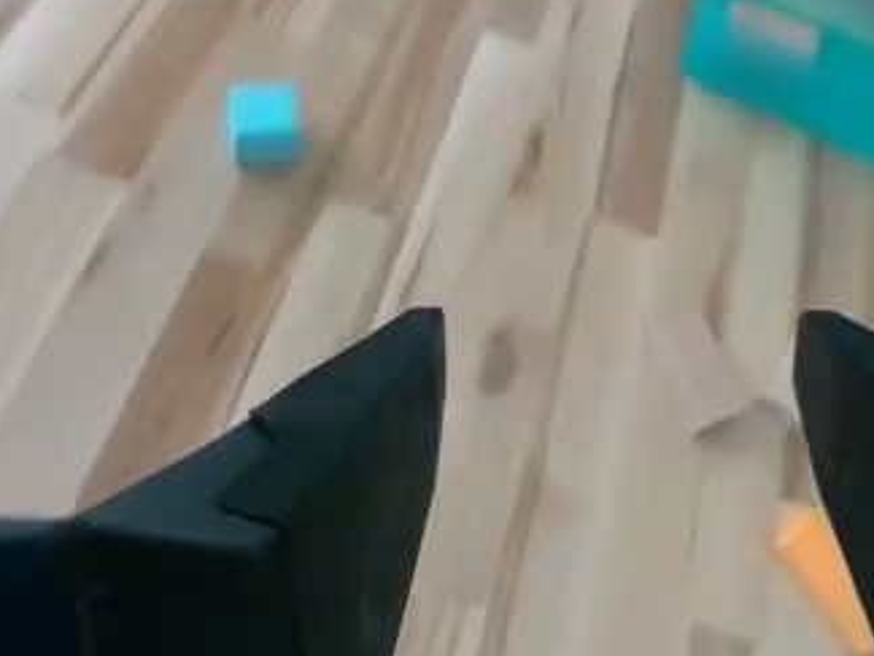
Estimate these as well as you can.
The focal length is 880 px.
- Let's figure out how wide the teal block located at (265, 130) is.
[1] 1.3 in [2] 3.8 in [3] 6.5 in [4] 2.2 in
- [1]
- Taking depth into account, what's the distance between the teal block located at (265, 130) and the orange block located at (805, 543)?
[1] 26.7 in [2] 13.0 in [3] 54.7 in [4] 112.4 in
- [2]
